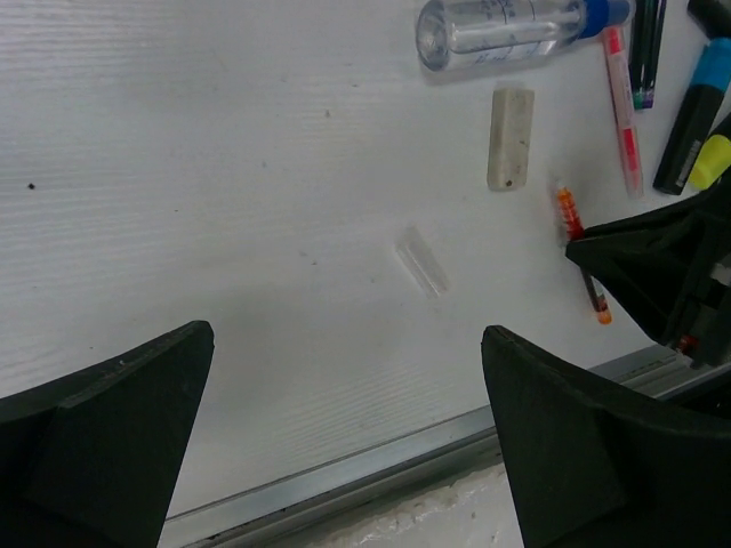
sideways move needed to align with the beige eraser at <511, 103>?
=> 8.7 centimetres right, more or less.
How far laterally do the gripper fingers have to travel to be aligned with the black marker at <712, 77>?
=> Just about 24.6 centimetres right.
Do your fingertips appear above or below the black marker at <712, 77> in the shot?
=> In the shot, the fingertips are below the black marker at <712, 77>.
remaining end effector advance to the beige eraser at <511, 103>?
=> Estimated 14.9 centimetres.
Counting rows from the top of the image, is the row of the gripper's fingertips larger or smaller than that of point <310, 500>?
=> The row number is smaller for the gripper's fingertips.
